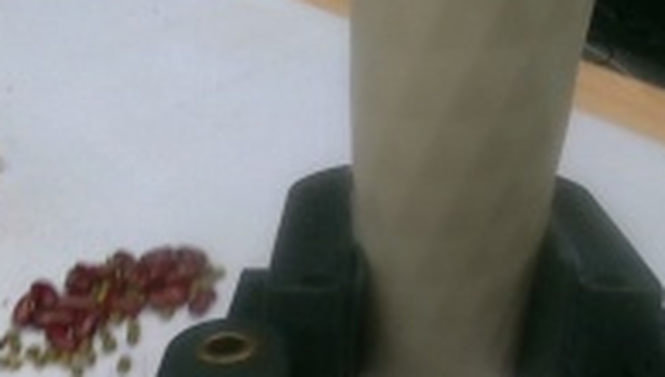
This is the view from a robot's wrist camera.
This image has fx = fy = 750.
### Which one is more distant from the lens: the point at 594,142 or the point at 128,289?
That would be the point at 594,142.

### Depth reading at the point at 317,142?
It's 389 millimeters away.

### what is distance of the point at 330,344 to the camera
Close to 77 millimeters.

